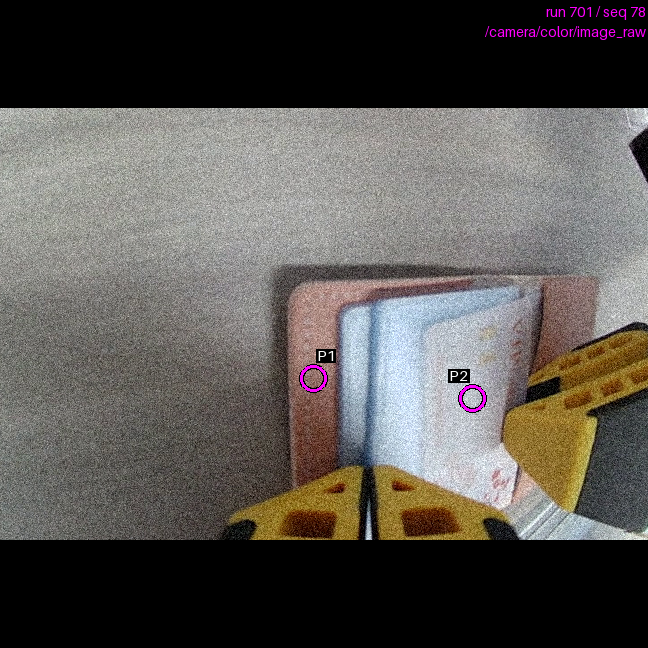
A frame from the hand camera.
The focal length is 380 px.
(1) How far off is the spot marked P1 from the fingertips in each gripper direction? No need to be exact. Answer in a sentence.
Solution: The arm brings its fingertips to the spot marked P1 by translating the gripper 1 cm to the left, 3 cm up and 1 cm forward.
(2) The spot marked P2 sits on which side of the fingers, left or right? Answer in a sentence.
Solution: The spot marked P2 is positioned to the gripper's right.
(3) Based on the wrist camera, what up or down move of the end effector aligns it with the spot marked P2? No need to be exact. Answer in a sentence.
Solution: The TCP, moving up or down in the tool frame to center on the spot marked P2, needs to go 1 cm up.
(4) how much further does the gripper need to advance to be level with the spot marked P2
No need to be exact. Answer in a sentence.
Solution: To be level with the spot marked P2, the gripper must still advance 2 cm.
